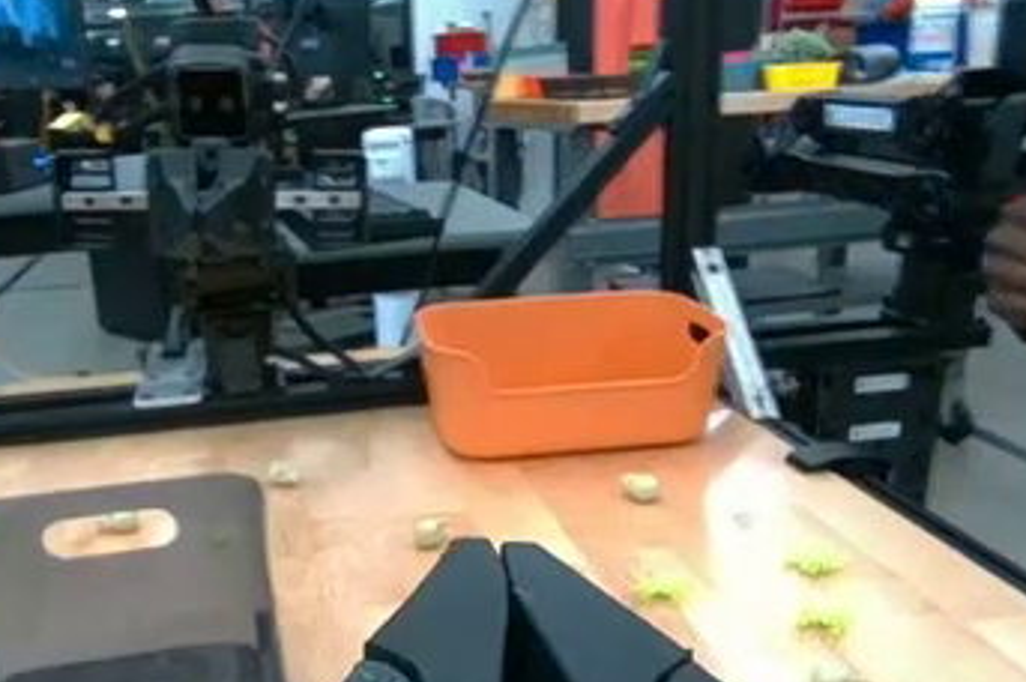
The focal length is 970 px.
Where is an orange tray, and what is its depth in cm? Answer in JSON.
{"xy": [623, 393], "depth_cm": 63.4}
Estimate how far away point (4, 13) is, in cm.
112.0
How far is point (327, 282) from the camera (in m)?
1.08
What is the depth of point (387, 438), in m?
0.71
